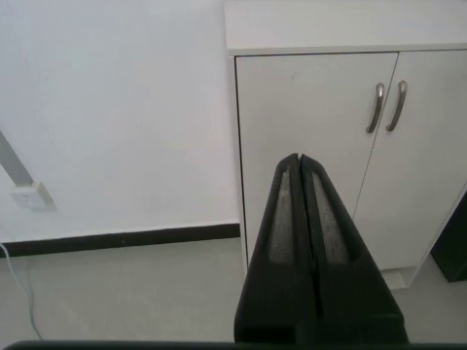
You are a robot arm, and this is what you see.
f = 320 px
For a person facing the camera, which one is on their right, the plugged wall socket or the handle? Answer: The plugged wall socket
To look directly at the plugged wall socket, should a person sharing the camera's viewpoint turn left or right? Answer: Left
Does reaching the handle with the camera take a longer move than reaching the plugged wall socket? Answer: No
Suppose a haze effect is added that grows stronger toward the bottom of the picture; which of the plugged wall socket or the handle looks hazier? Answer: The plugged wall socket
